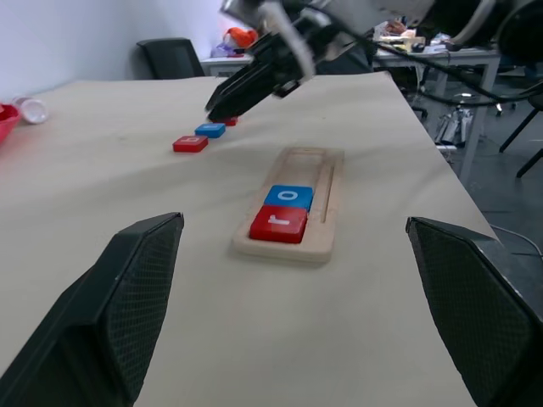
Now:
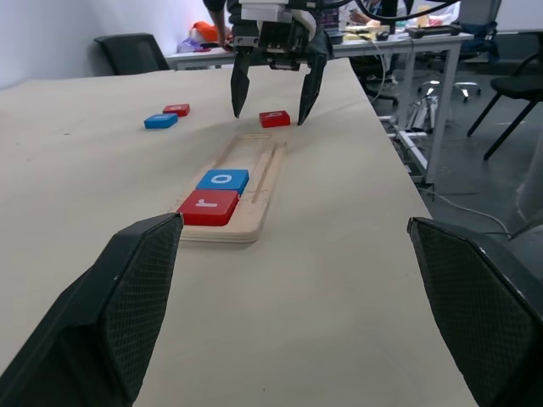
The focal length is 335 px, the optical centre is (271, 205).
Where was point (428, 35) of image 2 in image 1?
[465, 48]
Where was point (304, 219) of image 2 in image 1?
[373, 241]
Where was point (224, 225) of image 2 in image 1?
[298, 244]
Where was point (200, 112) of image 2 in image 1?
[246, 122]
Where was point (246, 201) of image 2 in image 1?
[315, 220]
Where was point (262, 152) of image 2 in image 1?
[321, 168]
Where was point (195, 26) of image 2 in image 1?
[229, 32]
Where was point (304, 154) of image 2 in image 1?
[361, 172]
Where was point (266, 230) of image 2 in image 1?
[337, 250]
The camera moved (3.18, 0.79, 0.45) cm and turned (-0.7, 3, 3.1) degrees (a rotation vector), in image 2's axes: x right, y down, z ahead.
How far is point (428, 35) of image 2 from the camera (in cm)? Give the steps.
Match in image 1: (465, 48)
Lens distortion: small
Corrected for the turn = (465, 48) rotated by (0.7, -3, -3.1) degrees = (435, 38)
Disparity in x = 435 − 428 = 7 px, too small to triangulate
Depth by eye ≈ 123.7 cm
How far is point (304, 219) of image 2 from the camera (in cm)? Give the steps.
Match in image 1: (373, 241)
Lens distortion: small
Corrected for the turn = (373, 241) rotated by (0.7, -3, -3.1) degrees = (356, 231)
Disparity in x = 356 − 304 = 52 px
Pixels from centre = 356 − 271 = 85 px
Depth = (focal length × move right − pixels from centre × move ahead) / disparity = (335 × 3.18 − 85 × 0.45) / 52 = (1065.3 − 38.25) / 52 = 1027.05 / 52 = 19.8 cm
